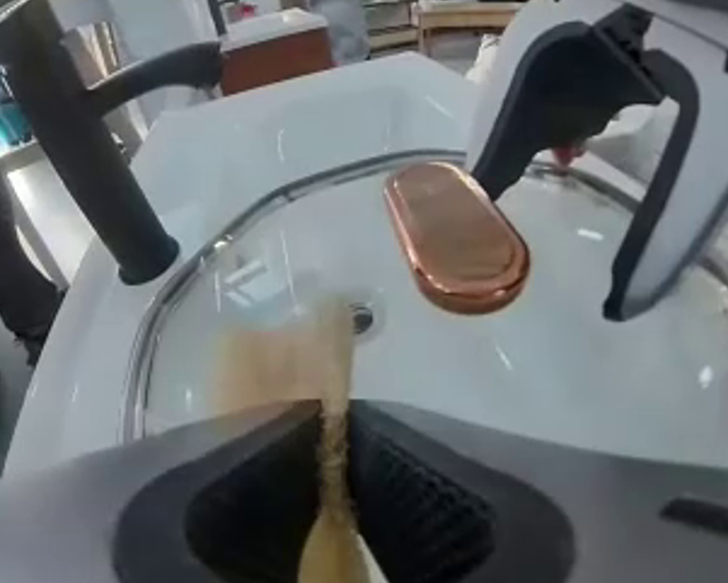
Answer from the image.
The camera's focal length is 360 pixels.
Can you tell how far the point at <337, 148> is from the camera? Reply in plain English.

Seen from the camera, the point at <337, 148> lies at a depth of 12.9 inches.

Can you tell how far the black tap located at <83, 141> is from the camera? Reply in plain English.

Seen from the camera, the black tap located at <83, 141> lies at a depth of 5.9 inches.

Can you tell how far the knob located at <455, 238> is from the camera? Reply in plain English.

Seen from the camera, the knob located at <455, 238> lies at a depth of 4.4 inches.

Can you tell how far the point at <160, 78> is from the camera? Reply in plain English.

Seen from the camera, the point at <160, 78> lies at a depth of 6.1 inches.

Can you tell how far the point at <143, 158> is from the camera? Reply in plain English.

Seen from the camera, the point at <143, 158> lies at a depth of 13.6 inches.

Can you tell how far the point at <332, 400> is from the camera? Reply in plain English.

Seen from the camera, the point at <332, 400> lies at a depth of 4.3 inches.

Is it the case that the point at <286, 303> is closer to the camera than the point at <646, 252>?

no

